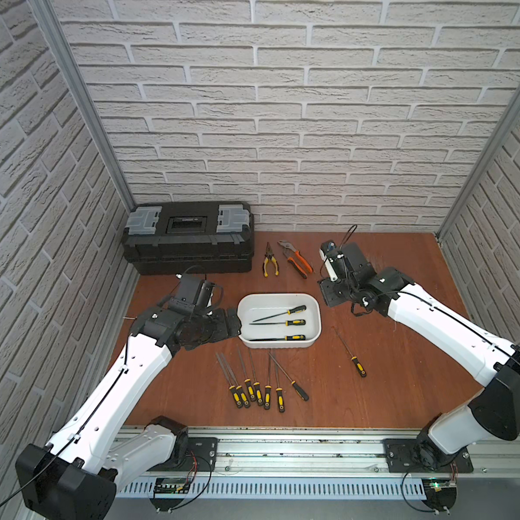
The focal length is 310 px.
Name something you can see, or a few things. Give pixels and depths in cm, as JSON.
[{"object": "flat file", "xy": [234, 390], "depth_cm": 85.0}, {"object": "black handled round file", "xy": [303, 394], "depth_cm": 83.9}, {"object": "orange handled pliers", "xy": [294, 257], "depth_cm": 114.5}, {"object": "aluminium mounting rail", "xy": [242, 454], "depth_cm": 76.8}, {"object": "black plastic toolbox", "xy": [217, 236], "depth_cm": 97.9}, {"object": "yellow handled pliers", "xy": [268, 255], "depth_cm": 114.4}]
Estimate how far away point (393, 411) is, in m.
0.826
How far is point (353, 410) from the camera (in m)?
0.827
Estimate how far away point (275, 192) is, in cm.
112.8
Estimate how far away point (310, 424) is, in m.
0.807
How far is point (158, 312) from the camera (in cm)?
52.5
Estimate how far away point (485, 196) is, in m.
1.023
